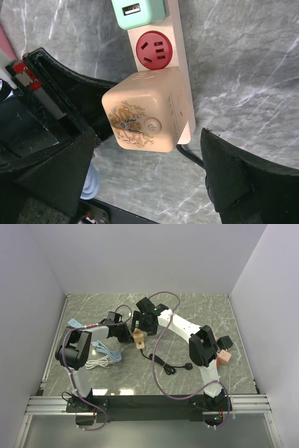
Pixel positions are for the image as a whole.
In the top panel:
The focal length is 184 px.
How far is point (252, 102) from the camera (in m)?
0.193
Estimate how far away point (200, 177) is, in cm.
27.5
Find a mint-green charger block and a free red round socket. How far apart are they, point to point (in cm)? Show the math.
Mint-green charger block: at (139, 12), depth ≈ 11.5 cm
Free red round socket: at (152, 49), depth ≈ 17.2 cm
Difference in the image plane ≈ 0.9 cm
Depth difference = 17.2 - 11.5 = 5.7 cm
Total distance = sqrt(difference in the image plane^2 + depth difference^2) = sqrt(0.9^2 + 5.7^2) = 5.8 cm
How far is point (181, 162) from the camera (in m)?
0.273
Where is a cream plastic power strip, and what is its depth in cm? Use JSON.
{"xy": [183, 65], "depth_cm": 18.5}
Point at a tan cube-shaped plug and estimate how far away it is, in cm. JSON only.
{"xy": [147, 110], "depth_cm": 13.3}
